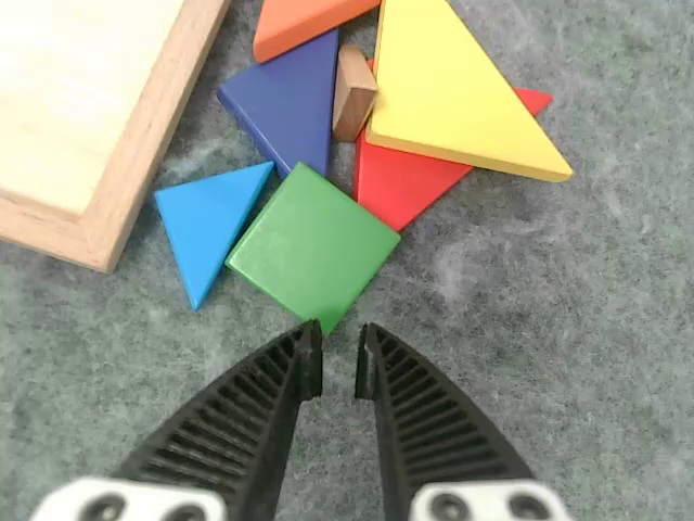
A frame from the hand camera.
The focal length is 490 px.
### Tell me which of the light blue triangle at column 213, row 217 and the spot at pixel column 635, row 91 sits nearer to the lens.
The light blue triangle at column 213, row 217.

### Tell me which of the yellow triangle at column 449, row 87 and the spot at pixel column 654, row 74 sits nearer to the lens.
The yellow triangle at column 449, row 87.

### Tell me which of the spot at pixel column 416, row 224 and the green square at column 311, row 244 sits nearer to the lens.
The green square at column 311, row 244.

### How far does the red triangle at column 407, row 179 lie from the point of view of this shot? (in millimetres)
151 mm.

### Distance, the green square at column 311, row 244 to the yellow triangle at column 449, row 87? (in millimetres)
67 mm.

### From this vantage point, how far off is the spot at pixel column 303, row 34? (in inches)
5.8 in.

